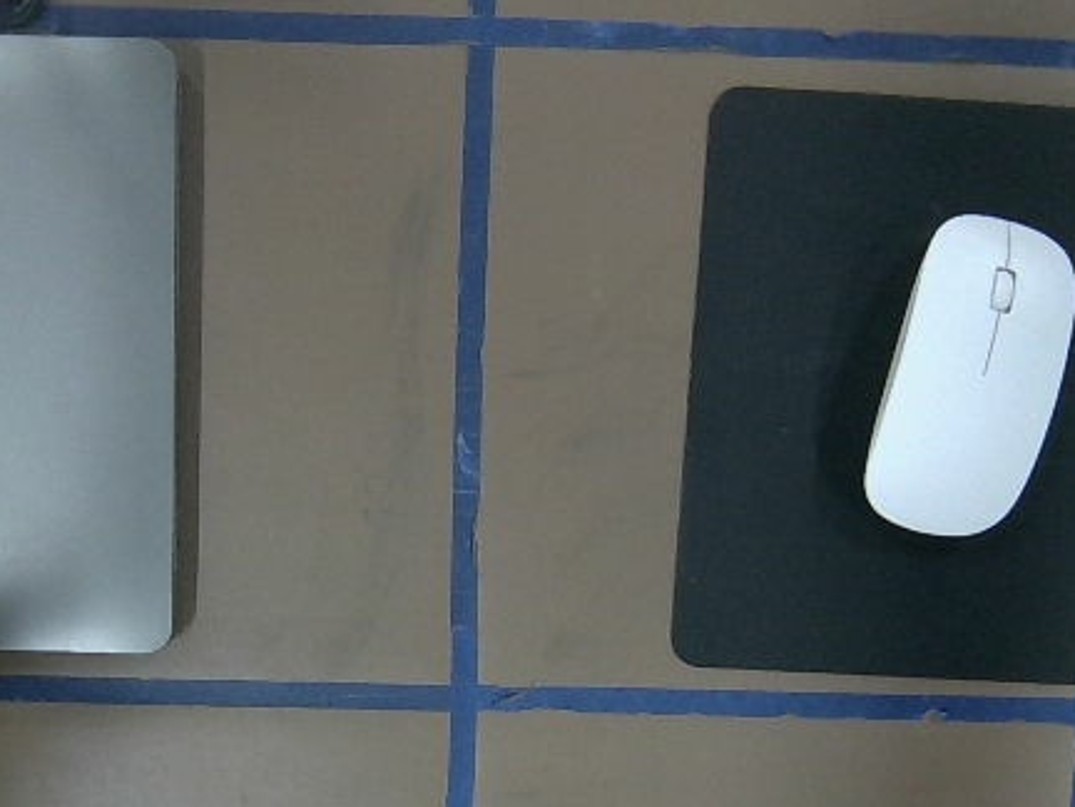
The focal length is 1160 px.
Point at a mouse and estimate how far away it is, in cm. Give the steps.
Location: (991, 317)
Endpoints: (932, 534), (1018, 222)
Size in the image = sqrt((1018 - 932)**2 + (534 - 222)**2) = 324 px
Real size ~ 11.3 cm
Distance from the camera = focal length * real size / size in the image = 1160 * 11.3 / 324 = 40.5 cm
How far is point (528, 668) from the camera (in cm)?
43.3
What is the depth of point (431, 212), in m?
0.414
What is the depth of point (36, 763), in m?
0.433
